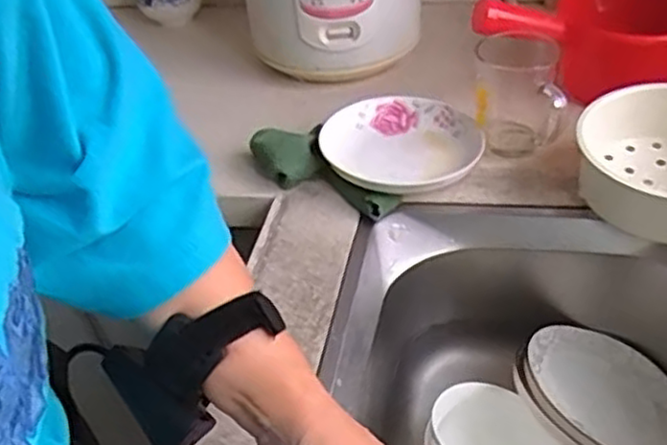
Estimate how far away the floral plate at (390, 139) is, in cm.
75.4
